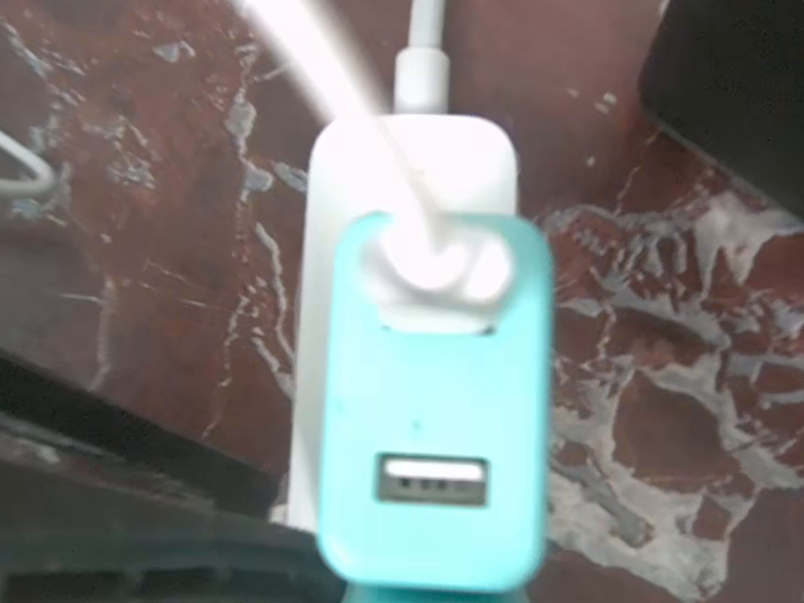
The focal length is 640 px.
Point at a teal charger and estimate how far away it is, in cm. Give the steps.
Position in the image: (435, 402)
Edges: (325, 398), (549, 406)
Span in the image = sqrt((549 - 325)^2 + (406 - 398)^2) = 224 px
Actual span ≈ 2.4 cm
Distance from the camera = focal length * actual span / span in the image = 640 * 2.4 / 224 = 6.9 cm
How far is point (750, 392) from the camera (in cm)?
13.9
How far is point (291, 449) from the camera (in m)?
0.14
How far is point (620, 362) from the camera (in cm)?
14.2
